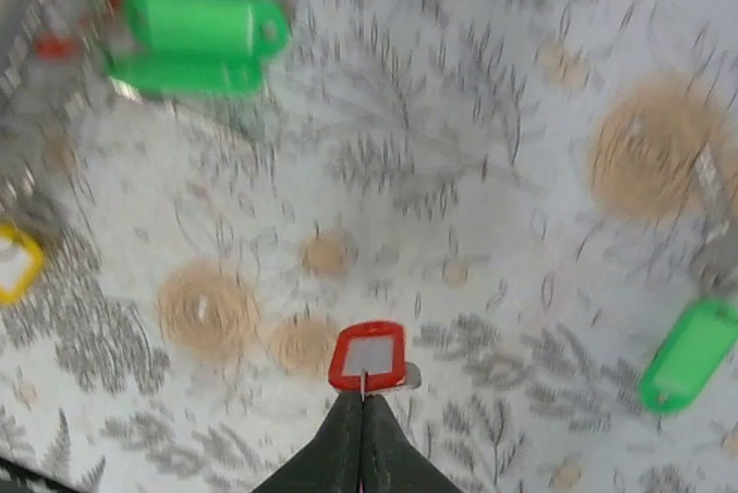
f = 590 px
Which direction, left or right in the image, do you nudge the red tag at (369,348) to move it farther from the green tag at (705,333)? Left.
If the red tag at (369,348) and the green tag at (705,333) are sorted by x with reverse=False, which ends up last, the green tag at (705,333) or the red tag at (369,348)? The green tag.
